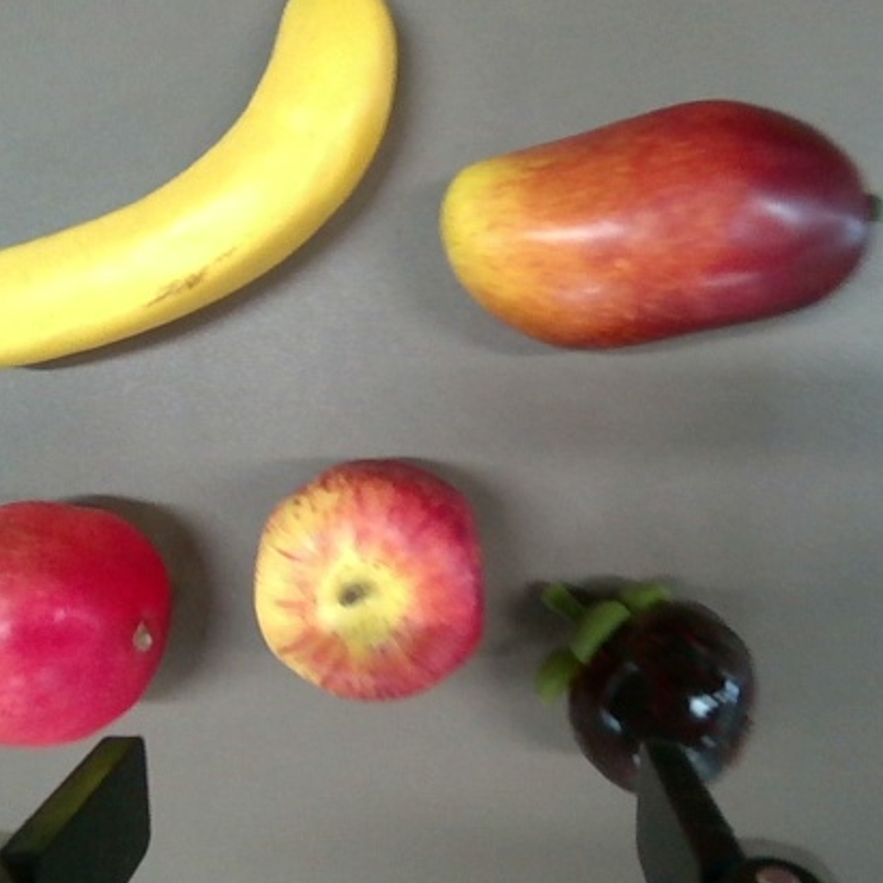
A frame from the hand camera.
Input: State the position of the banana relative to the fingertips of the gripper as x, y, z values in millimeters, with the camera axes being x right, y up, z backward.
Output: (-67, 140, -80)
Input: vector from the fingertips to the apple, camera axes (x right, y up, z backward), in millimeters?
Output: (-11, 32, -67)
